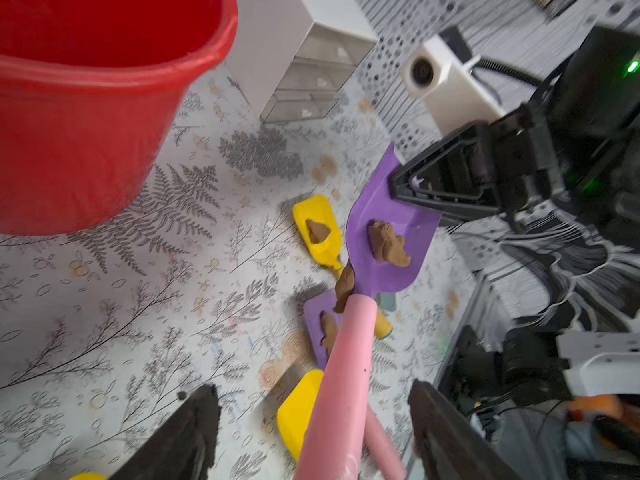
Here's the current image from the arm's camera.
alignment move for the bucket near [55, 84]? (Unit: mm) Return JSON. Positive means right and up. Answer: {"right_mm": -85, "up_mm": 91}
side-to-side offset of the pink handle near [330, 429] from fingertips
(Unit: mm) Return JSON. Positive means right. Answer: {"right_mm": 8}
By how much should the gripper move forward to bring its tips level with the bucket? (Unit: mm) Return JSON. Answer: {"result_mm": 40}
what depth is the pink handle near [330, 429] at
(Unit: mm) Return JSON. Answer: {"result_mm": 103}
